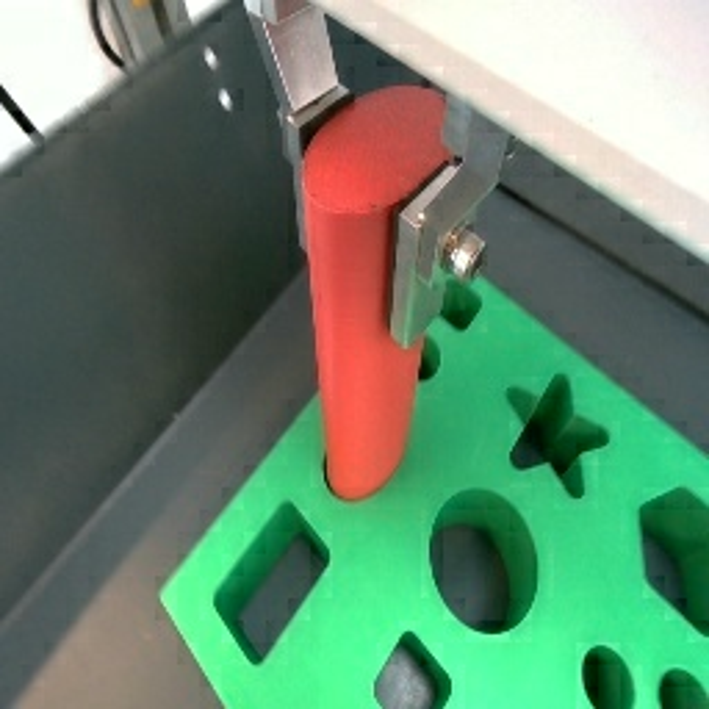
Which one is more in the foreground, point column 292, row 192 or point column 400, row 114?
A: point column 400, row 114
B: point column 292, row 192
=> A
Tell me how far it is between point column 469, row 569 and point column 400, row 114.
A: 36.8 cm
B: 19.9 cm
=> B
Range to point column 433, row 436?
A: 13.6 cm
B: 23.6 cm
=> B
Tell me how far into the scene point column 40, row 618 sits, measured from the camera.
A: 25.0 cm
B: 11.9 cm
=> A
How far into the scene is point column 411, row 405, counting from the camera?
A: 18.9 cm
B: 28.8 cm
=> A
